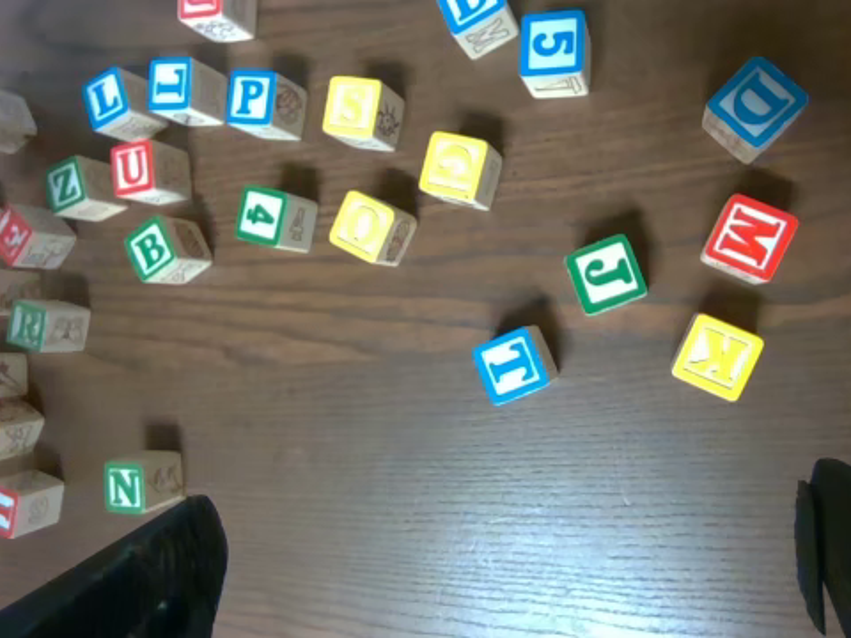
> Getting the green-framed cube near (603, 272) to the block near (757, 105) means moving it which way on screen, right or left?
Right.
> Hey, if I nudge the gripper 40 cm forward, are the fingertips going to end up past the green-framed cube near (603, 272)? True or false?
True.
